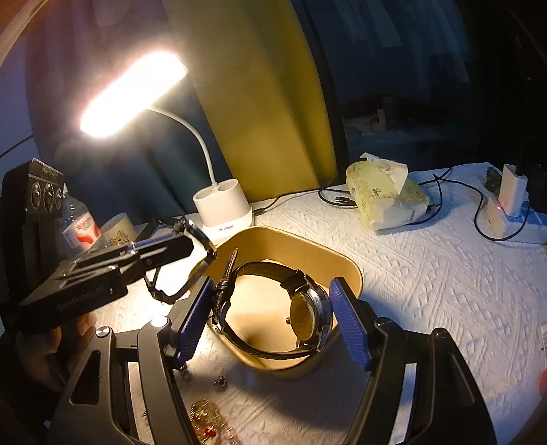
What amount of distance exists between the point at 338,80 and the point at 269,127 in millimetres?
276

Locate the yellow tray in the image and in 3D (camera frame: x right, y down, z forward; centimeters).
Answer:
[345,270], at (6.2, 3.8, 16.9)

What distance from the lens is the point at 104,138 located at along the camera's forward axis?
0.37 m

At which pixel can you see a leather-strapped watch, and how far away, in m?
(301, 305), 0.123 m

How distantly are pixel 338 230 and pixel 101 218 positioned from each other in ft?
2.28

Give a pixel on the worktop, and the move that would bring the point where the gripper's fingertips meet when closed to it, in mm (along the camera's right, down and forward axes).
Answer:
[427,274], offset (165, 15, 47)

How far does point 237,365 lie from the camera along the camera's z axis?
0.548 feet

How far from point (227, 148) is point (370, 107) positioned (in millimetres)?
428

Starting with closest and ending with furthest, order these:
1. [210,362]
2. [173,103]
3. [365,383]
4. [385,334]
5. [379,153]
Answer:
1. [385,334]
2. [365,383]
3. [210,362]
4. [173,103]
5. [379,153]

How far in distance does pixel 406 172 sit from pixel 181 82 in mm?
412

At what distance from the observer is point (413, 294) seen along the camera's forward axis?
16.6 centimetres

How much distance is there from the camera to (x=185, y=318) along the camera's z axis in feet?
0.25

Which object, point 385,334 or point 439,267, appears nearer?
point 385,334

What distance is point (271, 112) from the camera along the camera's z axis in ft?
1.01

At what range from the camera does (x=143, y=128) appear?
0.36 m

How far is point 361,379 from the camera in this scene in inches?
4.85

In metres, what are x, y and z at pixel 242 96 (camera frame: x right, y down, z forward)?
(-0.049, -0.212, 0.295)

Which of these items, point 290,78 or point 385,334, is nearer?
point 385,334

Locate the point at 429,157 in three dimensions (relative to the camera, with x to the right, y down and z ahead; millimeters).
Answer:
(434, -189, 438)

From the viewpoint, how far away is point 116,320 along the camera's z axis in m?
0.25
